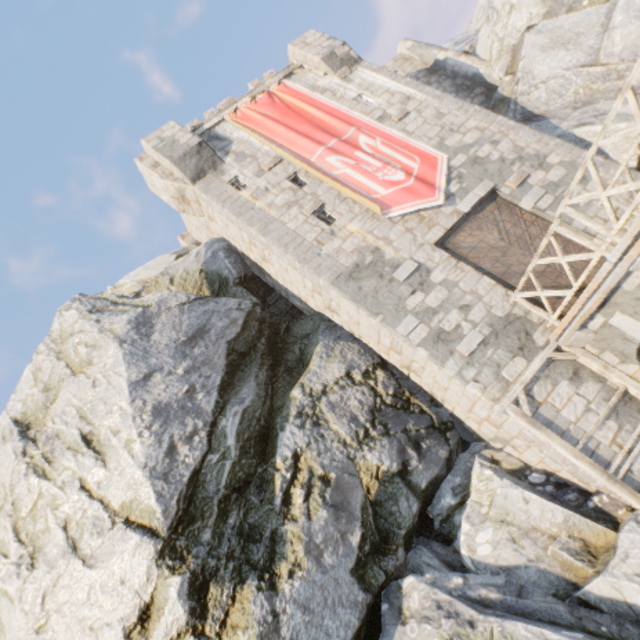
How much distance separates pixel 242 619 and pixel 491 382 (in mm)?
7310

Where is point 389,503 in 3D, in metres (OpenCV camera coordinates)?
(1.60, 4.30, 10.44)

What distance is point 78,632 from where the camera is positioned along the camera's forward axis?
8.94 meters

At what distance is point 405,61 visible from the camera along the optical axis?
23057 millimetres

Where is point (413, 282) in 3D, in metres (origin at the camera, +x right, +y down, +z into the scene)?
(2.57, -1.05, 12.35)

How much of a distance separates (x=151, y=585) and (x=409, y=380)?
8.00m

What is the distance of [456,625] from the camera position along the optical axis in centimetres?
782

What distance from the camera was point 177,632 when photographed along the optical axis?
7831 millimetres

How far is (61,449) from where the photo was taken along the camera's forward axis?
449 inches

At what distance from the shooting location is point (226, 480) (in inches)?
389

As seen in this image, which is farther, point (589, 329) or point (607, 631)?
point (589, 329)

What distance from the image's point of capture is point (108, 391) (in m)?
11.3

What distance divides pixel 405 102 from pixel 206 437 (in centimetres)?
1370

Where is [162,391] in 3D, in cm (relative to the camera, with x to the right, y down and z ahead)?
(-401, 181, 1104)

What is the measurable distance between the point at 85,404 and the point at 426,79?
21.0m

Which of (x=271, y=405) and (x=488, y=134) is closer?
(x=271, y=405)

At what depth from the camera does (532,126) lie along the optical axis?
1755 centimetres

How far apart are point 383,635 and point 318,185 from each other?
40.0 ft

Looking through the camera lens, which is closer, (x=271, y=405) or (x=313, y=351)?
(x=271, y=405)

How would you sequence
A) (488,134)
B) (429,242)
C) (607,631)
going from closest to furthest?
(607,631), (429,242), (488,134)

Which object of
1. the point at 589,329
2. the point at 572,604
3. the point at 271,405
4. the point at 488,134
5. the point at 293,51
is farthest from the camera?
the point at 293,51

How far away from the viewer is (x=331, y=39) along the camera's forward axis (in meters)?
18.2

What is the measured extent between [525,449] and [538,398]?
1326 millimetres
